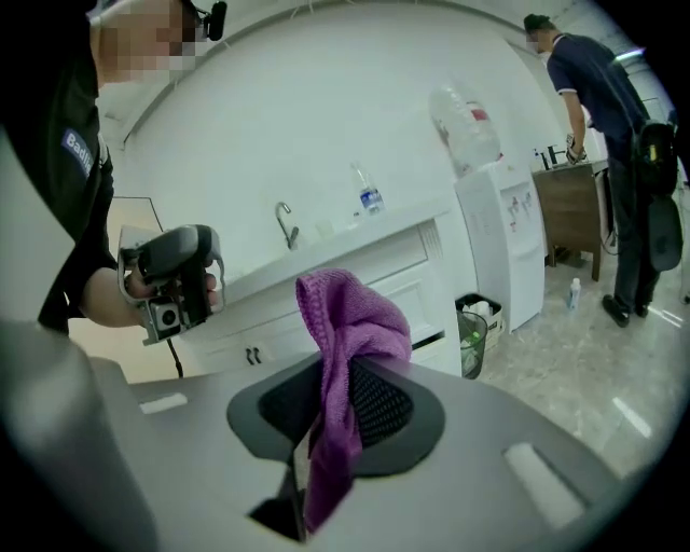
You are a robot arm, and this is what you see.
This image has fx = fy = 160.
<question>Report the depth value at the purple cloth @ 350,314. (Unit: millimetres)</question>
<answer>About 99 mm.</answer>
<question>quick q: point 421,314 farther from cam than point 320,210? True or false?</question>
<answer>False</answer>
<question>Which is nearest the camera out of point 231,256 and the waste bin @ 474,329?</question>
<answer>The closer one is the waste bin @ 474,329.</answer>
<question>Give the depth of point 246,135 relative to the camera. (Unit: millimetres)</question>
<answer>I'd estimate 694 mm.</answer>
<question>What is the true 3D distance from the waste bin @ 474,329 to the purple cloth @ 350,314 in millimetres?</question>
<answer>Just about 784 mm.</answer>
